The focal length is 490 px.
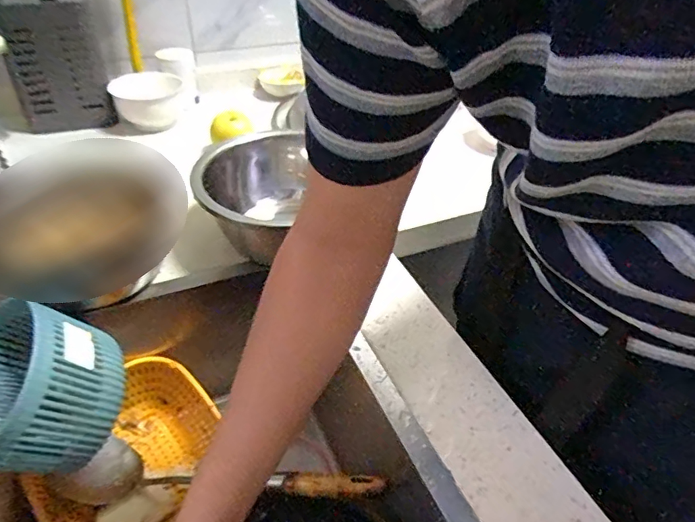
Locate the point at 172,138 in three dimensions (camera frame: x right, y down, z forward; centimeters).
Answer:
(-32.6, -22.9, 92.0)

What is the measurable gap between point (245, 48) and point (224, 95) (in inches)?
4.57

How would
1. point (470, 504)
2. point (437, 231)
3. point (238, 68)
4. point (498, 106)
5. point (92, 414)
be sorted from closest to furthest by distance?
point (498, 106) < point (470, 504) < point (92, 414) < point (437, 231) < point (238, 68)

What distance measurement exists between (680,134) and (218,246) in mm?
528

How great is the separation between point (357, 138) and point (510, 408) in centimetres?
30.7

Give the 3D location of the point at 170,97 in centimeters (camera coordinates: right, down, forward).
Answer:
(-31.5, -29.1, 87.7)

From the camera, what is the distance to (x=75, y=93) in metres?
0.826

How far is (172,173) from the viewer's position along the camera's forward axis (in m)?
0.959

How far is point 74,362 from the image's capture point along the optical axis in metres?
0.450

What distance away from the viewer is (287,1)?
1047mm

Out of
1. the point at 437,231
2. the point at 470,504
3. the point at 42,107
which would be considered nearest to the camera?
the point at 470,504

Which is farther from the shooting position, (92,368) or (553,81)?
(92,368)

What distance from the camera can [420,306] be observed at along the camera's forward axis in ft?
1.870

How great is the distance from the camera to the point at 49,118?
0.835m

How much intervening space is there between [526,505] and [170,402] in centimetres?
45.9

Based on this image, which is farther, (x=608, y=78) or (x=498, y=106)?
(x=498, y=106)

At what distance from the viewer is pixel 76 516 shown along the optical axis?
1.733ft

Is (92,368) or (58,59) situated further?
(58,59)

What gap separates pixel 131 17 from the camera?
0.876 m

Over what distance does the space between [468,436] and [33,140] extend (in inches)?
32.09

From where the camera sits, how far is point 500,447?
1.450 feet

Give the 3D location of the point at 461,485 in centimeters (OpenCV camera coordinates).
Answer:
(9.5, 18.8, 41.4)

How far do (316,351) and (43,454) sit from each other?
252 mm
